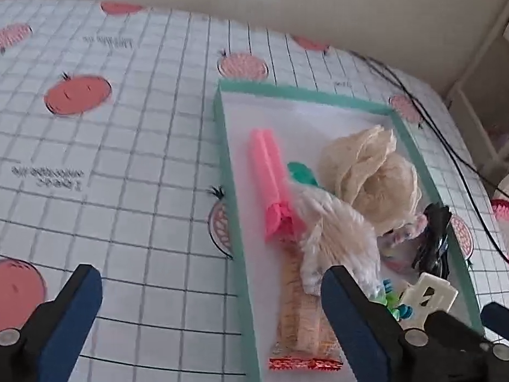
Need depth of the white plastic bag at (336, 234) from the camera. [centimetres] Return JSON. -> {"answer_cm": 21.6}
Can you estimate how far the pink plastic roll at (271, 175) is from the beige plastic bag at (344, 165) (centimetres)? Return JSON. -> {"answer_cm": 6.8}
